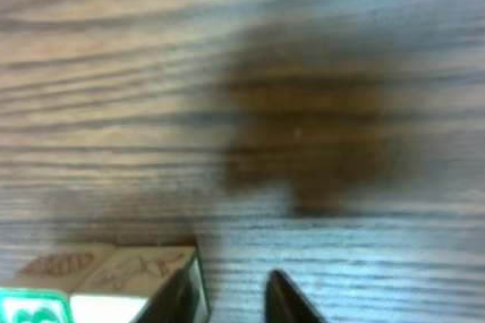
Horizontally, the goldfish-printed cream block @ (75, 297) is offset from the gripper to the left.
